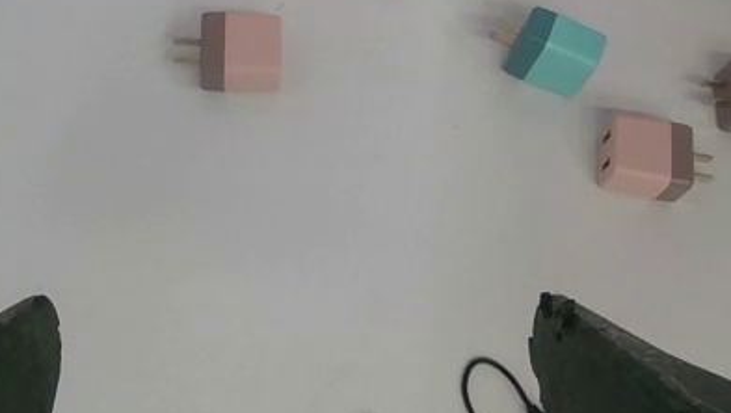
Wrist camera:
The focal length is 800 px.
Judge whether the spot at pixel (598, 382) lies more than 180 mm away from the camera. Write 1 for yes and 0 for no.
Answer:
0
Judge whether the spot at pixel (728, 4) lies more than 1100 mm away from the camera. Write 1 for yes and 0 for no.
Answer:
0
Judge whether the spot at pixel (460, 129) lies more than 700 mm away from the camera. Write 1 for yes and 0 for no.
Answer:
0
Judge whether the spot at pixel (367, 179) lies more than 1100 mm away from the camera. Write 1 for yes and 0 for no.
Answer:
0
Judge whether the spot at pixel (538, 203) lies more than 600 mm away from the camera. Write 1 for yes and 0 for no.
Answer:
0
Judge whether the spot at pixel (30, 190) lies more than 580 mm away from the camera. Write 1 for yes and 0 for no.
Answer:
0
